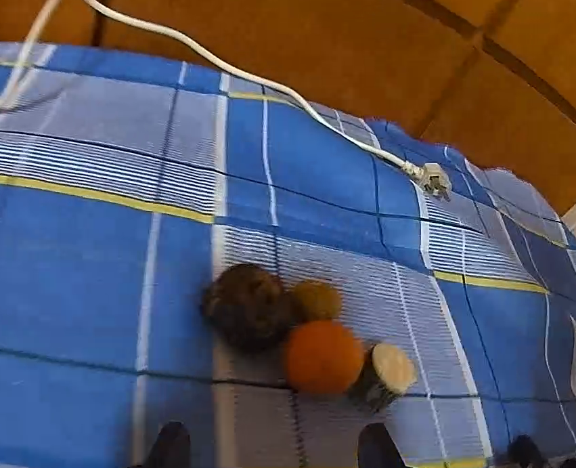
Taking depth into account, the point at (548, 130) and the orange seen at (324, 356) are 0.548 m apart.
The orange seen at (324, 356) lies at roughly 0.186 m from the camera.
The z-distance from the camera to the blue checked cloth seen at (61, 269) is 0.191 m.
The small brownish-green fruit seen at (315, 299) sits 0.226 m from the camera.
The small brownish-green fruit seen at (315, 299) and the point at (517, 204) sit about 0.446 m from each other.
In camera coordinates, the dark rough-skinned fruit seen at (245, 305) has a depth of 0.198 m.
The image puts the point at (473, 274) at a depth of 0.338 m.
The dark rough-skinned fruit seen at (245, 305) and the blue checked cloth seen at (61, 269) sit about 0.098 m from each other.
